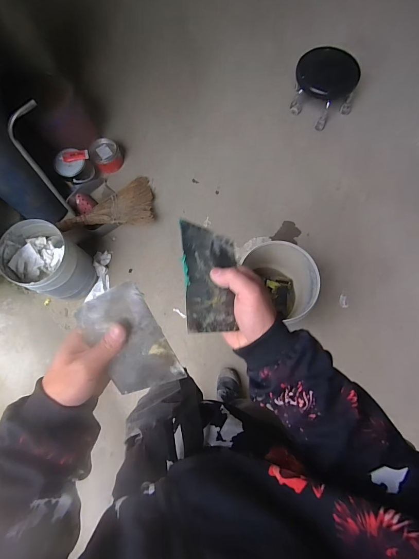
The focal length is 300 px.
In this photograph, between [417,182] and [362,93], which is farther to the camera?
[362,93]

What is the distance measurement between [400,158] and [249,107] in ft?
3.181

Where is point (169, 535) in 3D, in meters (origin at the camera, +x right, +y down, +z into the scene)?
(-0.031, 0.201, 0.233)

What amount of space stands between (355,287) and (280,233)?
25.71 inches

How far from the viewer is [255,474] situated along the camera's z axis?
292 millimetres

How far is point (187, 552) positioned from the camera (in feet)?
0.709

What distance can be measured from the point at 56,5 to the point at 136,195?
1640mm

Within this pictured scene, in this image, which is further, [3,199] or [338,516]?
[3,199]

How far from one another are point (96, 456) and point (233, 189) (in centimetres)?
138.0

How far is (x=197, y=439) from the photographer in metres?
0.415

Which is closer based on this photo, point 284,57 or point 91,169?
point 91,169

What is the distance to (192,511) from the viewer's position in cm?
25.0

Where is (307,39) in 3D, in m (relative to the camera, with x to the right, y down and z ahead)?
(0.641, -1.571, 1.943)

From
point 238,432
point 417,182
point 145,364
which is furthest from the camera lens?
point 417,182

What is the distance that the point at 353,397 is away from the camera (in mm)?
318

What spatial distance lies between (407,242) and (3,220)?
6.737 ft

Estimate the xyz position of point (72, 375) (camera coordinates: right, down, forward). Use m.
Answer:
(-0.133, 0.093, 0.287)

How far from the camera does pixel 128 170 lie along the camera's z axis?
5.335 feet

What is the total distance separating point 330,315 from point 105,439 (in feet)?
4.878

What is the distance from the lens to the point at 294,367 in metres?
0.301

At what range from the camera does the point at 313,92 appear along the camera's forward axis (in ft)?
5.038

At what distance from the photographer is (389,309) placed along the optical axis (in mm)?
1664

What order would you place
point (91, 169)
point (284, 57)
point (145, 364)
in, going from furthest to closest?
point (284, 57) > point (91, 169) > point (145, 364)
